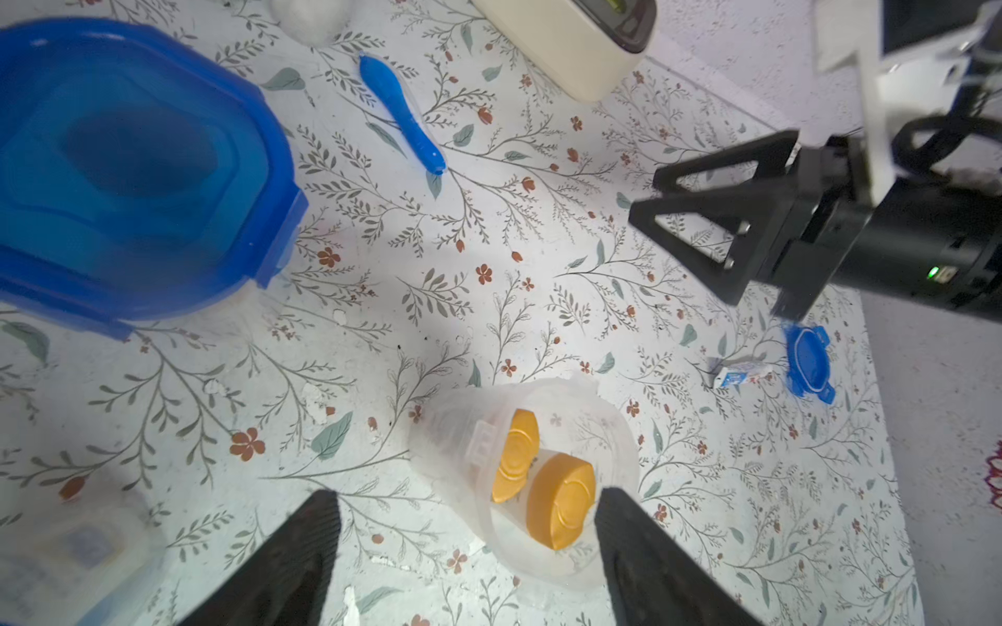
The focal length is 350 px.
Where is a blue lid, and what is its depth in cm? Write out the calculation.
Pixel: (809, 374)
Endpoints: (809, 327), (811, 393)
Size in the image = sqrt((811 - 809)^2 + (393 - 327)^2) = 66 px
Real size ≈ 8.6 cm
Distance = focal length * real size / size in the image = 350 * 8.6 / 66 = 45.6 cm
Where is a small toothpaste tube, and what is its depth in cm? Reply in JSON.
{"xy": [736, 372], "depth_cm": 38.4}
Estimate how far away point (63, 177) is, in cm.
10.5
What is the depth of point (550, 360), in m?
0.309
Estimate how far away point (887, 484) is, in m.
0.500
